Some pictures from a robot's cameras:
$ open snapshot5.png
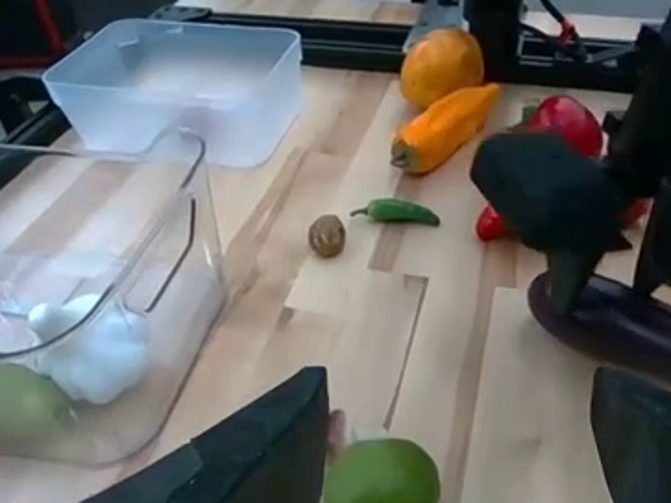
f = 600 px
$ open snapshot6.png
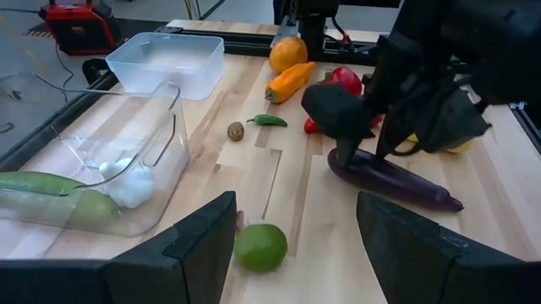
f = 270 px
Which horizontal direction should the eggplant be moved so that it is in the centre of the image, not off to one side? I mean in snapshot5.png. Left
